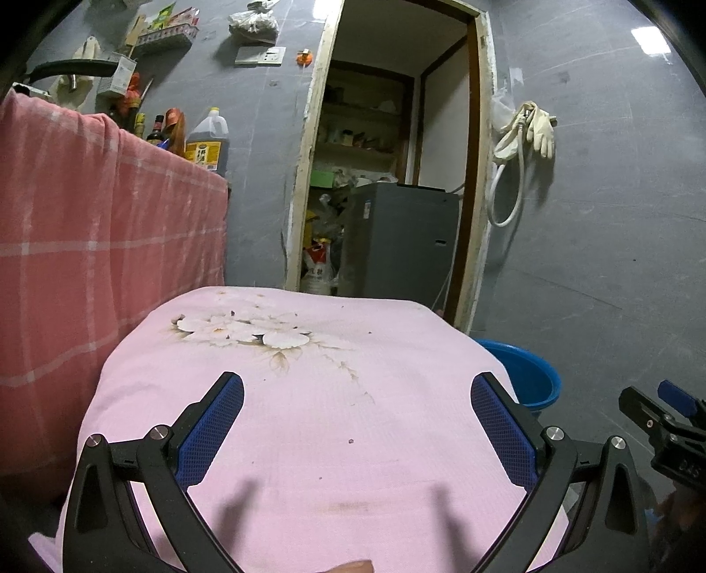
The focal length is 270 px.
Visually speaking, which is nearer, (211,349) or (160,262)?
(211,349)

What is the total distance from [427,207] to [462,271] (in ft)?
1.37

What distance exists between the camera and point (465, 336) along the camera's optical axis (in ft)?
1.18

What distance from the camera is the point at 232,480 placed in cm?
11.5

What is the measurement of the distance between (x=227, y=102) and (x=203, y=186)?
0.45 m

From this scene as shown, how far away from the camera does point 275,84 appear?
0.67 m

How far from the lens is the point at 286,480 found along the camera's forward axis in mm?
124

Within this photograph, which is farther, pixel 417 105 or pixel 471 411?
pixel 417 105

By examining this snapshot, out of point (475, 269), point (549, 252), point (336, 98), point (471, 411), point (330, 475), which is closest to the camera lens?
point (330, 475)

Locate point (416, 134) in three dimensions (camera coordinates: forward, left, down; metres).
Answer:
(1.871, -0.495, -1.317)

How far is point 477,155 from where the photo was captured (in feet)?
3.10

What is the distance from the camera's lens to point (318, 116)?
76.4cm

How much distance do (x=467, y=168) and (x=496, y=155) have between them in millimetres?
233

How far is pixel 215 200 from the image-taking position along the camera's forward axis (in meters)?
0.58

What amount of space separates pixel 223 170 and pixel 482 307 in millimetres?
1115

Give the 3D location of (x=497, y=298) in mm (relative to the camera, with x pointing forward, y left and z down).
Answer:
(1033, -603, 5)

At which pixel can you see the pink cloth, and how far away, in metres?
[309, 419], 0.175 metres

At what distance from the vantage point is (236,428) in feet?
0.51
